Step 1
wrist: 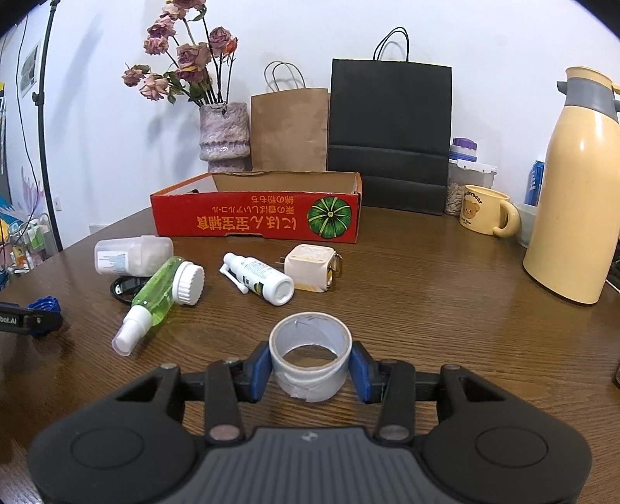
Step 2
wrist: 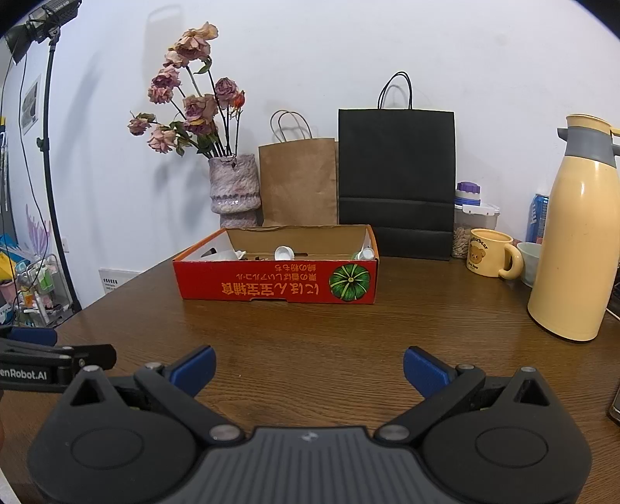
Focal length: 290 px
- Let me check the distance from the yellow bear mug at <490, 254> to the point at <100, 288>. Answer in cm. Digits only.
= 163.2
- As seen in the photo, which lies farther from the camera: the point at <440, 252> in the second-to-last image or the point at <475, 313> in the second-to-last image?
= point at <440, 252> in the second-to-last image
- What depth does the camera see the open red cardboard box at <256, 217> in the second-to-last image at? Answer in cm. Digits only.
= 39.7
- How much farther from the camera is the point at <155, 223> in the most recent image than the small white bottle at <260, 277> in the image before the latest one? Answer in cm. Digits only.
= 68.1
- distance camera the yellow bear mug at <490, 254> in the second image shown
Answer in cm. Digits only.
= 48.0
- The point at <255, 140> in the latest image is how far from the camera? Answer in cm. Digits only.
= 72.6
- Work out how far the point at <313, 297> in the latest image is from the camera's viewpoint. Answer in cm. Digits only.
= 43.3
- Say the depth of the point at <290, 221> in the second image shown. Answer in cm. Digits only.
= 71.6
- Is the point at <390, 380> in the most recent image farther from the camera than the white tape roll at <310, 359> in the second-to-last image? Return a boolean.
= true
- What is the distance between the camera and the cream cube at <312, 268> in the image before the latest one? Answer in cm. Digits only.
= 27.3
